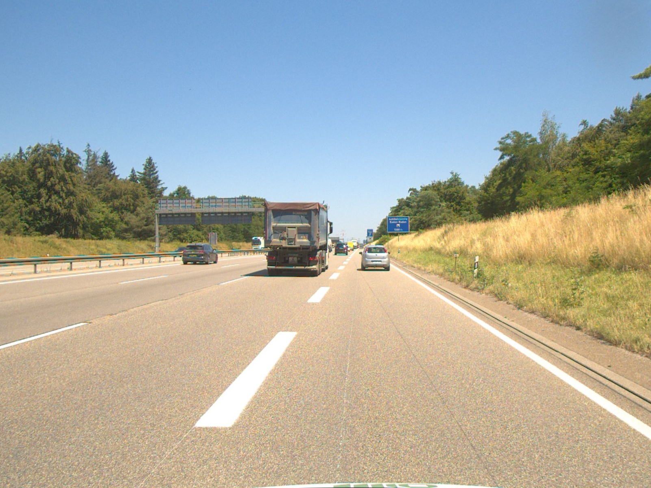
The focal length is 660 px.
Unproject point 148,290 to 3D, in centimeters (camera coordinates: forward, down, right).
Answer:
(2087, 141, -555)

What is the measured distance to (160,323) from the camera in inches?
497

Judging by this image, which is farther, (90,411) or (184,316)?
(184,316)

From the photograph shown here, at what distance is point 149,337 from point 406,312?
20.4 feet

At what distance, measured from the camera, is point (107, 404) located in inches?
251

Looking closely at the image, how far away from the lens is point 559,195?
61733 mm

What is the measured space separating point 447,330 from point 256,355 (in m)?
4.24

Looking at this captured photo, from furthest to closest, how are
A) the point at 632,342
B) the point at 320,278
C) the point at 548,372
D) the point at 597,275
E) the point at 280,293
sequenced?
the point at 320,278 → the point at 280,293 → the point at 597,275 → the point at 632,342 → the point at 548,372

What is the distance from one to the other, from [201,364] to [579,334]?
635 centimetres

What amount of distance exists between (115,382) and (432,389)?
3.47m

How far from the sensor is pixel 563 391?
6827mm

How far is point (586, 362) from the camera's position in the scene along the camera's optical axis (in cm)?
866

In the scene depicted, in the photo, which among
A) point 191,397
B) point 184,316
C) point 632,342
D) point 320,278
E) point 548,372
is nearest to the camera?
point 191,397

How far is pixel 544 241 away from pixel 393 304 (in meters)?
8.11

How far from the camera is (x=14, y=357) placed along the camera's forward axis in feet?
29.2

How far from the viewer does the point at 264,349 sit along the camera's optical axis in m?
9.66

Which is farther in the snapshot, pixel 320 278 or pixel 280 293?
pixel 320 278

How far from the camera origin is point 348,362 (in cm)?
858

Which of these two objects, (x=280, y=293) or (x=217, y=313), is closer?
(x=217, y=313)

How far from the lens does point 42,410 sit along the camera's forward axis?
20.1 feet

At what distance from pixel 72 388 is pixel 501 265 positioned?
2159 centimetres

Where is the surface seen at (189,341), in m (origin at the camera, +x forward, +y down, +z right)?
(10.28, 1.44, -2.10)

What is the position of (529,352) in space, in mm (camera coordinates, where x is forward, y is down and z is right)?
(9337, 1484, 2935)
